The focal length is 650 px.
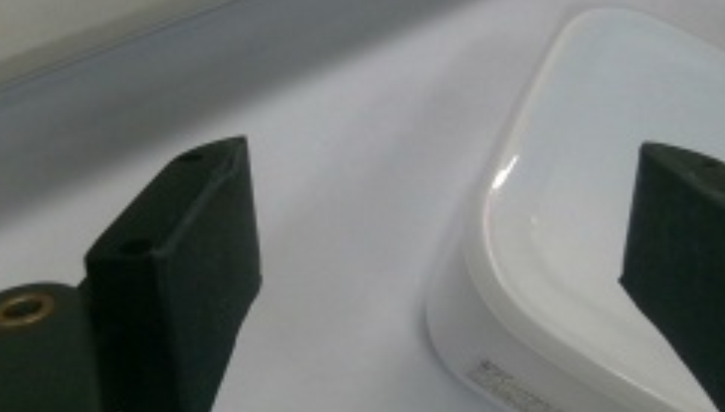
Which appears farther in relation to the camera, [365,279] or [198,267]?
[365,279]

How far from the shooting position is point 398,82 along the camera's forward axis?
256 mm

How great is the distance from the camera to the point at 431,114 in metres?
0.250

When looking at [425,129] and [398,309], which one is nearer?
[398,309]

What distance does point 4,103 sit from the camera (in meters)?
0.216

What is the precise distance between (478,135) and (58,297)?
0.194 metres

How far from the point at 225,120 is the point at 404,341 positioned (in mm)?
99

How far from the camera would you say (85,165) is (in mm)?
210

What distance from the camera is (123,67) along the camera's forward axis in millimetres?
233

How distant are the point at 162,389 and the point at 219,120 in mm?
161

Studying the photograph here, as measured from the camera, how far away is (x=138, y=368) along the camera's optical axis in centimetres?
7.8

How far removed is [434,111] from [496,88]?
0.107 ft

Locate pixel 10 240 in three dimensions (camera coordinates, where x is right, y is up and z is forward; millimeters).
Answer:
(-102, -10, 193)

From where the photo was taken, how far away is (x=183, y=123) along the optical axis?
22.6cm

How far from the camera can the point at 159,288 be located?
75mm

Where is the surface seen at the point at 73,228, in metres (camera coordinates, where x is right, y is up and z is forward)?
(-0.086, -0.007, 0.199)

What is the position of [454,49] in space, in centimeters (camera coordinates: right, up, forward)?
(3.9, 6.6, 27.1)

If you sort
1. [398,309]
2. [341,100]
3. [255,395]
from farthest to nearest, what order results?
[341,100] > [398,309] > [255,395]

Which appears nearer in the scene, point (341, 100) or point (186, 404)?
point (186, 404)

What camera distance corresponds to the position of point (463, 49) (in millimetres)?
272

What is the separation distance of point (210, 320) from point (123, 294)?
16mm

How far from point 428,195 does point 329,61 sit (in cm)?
6.8

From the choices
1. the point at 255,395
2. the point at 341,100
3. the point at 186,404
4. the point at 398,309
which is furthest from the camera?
the point at 341,100
